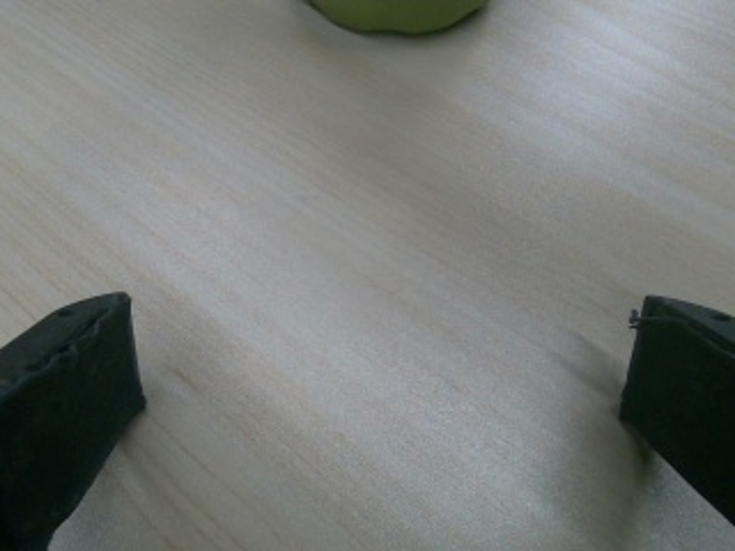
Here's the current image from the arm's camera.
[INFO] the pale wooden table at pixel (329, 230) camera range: 115 mm
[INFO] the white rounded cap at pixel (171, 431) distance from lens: not in frame
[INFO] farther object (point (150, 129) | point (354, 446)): point (150, 129)
